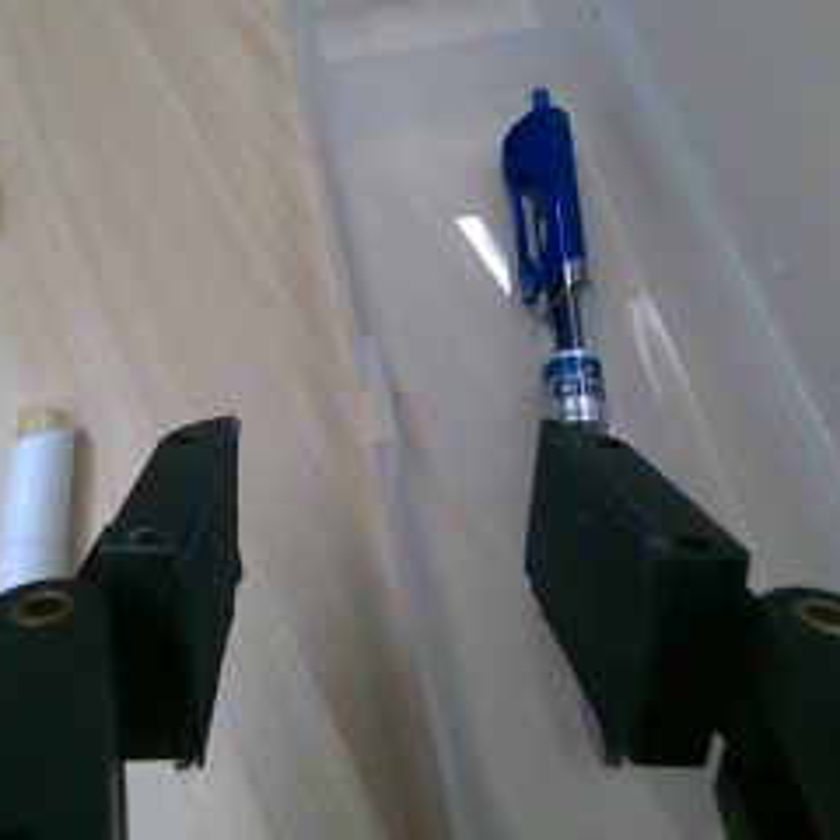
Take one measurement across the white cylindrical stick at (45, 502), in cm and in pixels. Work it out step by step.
Physical size ≈ 1.2 cm
Edge pixels: (6, 499), (69, 504)
Apparent size = √((69 - 6)² + (504 - 499)²) = 63 px
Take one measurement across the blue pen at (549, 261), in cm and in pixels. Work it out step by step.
Physical size ≈ 1.3 cm
Edge pixels: (519, 265), (582, 257)
Apparent size = √((582 - 519)² + (265 - 257)²) = 64 px
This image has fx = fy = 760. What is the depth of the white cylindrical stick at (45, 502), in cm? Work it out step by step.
Depth = focal length × physical size / apparent size = 760 × 1.2 / 63 = 14.5 cm
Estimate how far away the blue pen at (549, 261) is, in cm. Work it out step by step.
Depth = focal length × physical size / apparent size = 760 × 1.3 / 64 = 15.4 cm
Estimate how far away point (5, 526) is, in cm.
14.5
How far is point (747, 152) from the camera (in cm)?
18.3
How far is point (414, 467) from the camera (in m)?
0.156
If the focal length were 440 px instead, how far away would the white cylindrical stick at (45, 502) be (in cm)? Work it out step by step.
Depth = focal length × physical size / apparent size = 440 × 1.2 / 63 = 8.4 cm
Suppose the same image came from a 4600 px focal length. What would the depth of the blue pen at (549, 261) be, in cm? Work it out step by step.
Depth = focal length × physical size / apparent size = 4600 × 1.3 / 64 = 93.4 cm
